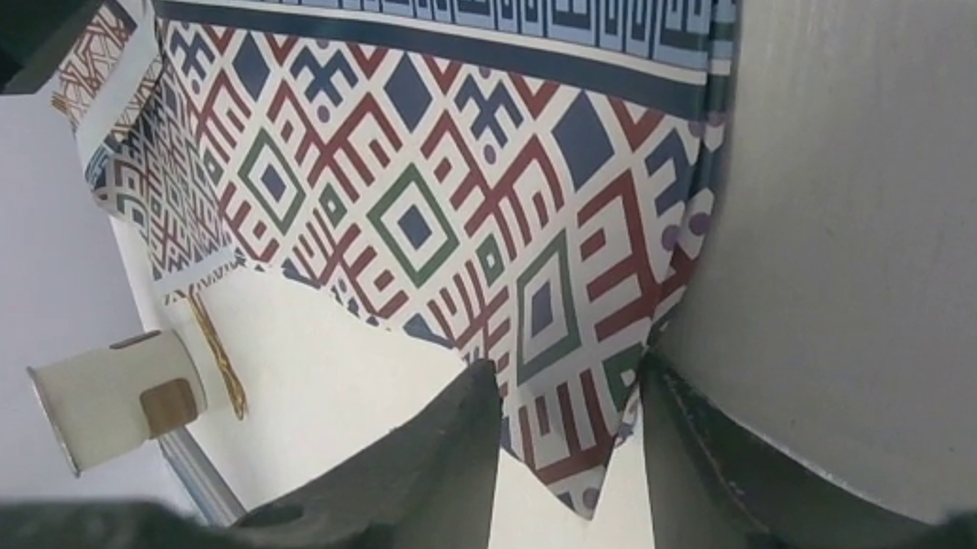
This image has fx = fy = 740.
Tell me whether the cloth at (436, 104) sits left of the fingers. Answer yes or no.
Yes
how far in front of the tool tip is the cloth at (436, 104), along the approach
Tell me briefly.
About 0.062 metres.
